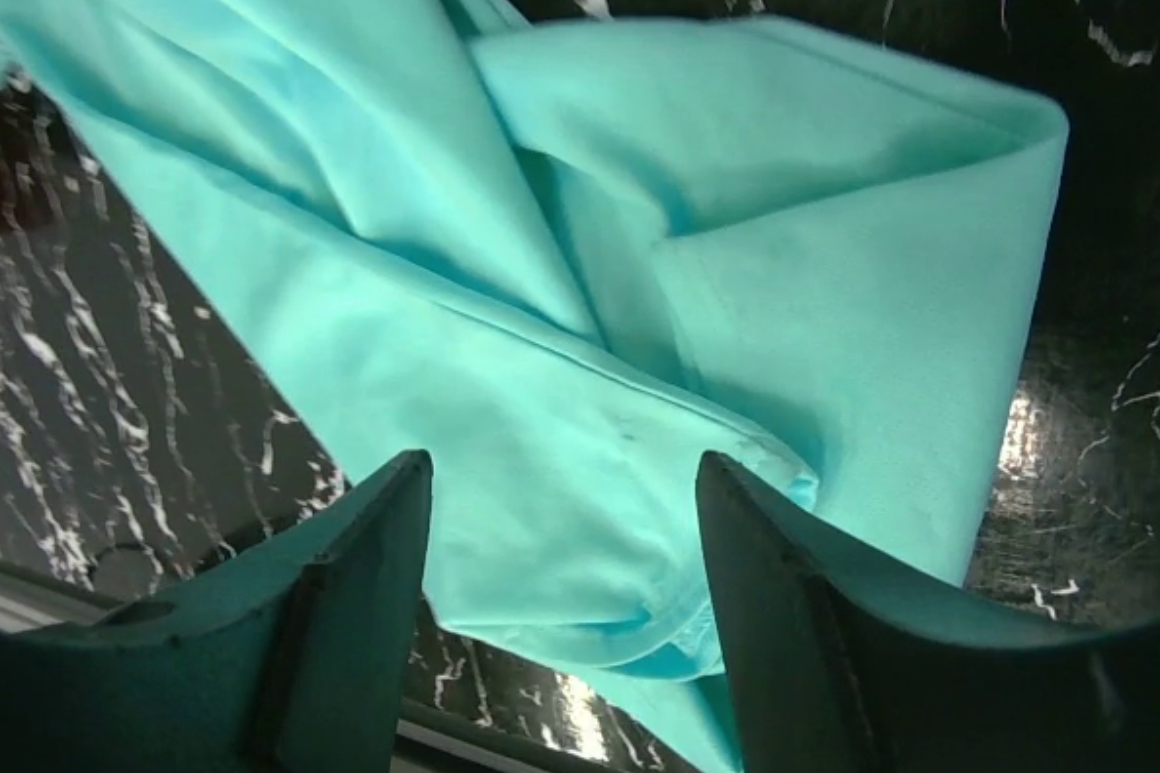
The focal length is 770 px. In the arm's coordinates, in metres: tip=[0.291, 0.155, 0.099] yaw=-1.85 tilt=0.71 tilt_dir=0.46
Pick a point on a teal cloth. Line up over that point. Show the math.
Teal cloth: at (569, 260)
Going straight down, the gripper lands at: (699, 356)
Offset right in the picture ≈ -0.041 m
Offset up in the picture ≈ 0.022 m
Picture right, in the arm's axes = (cos(yaw), sin(yaw)) = (cos(-1.85), sin(-1.85)) = (-0.276, -0.961)
Picture up, in the arm's axes = (-sin(yaw), cos(yaw)) = (0.961, -0.276)
Move = offset right × picture right + offset up × picture up = -0.041 × (-0.276, -0.961) + 0.022 × (0.961, -0.276) = (0.032, 0.033) m
Goal = tip + move = (0.291, 0.155) + (0.032, 0.033) = (0.323, 0.188) m
Distance to move = √(0.032² + 0.033²) = 0.046 m
Already lined up (within 0.02 m)? 0.046 ≥ 0.02, so no
